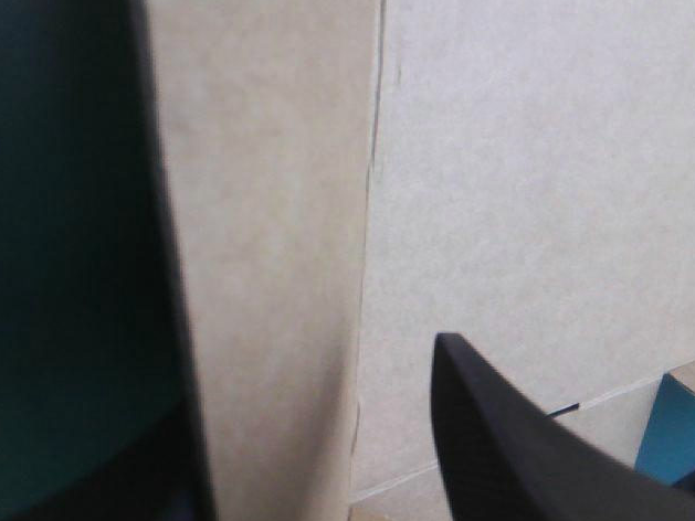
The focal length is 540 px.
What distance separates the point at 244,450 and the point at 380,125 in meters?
0.09

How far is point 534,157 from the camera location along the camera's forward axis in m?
0.17

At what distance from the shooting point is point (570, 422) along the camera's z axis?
0.24 meters

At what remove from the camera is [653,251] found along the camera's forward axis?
226 mm

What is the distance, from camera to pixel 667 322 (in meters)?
0.25

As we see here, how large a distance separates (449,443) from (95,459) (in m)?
0.09

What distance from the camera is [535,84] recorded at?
16.2cm

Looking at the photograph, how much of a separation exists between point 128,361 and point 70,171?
4.7 centimetres

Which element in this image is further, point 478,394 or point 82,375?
point 82,375

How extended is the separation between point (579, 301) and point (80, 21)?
188 millimetres

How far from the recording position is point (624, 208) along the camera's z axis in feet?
0.67

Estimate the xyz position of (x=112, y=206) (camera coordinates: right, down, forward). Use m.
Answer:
(-0.049, -0.011, 0.114)

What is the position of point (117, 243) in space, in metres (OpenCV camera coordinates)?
(-0.049, -0.004, 0.118)

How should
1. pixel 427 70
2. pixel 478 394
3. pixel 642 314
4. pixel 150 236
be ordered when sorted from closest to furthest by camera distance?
pixel 478 394
pixel 150 236
pixel 427 70
pixel 642 314

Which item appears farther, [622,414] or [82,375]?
[622,414]

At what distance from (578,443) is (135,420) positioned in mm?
103

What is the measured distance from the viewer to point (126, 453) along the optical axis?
0.254 ft

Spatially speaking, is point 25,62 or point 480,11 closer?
point 25,62

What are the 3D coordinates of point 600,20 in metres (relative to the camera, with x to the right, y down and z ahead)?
(0.077, -0.074, 0.166)

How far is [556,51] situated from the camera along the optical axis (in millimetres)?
161

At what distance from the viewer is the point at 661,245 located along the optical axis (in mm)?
227

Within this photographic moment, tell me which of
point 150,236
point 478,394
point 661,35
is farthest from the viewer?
point 661,35

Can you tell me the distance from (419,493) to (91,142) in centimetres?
16.7
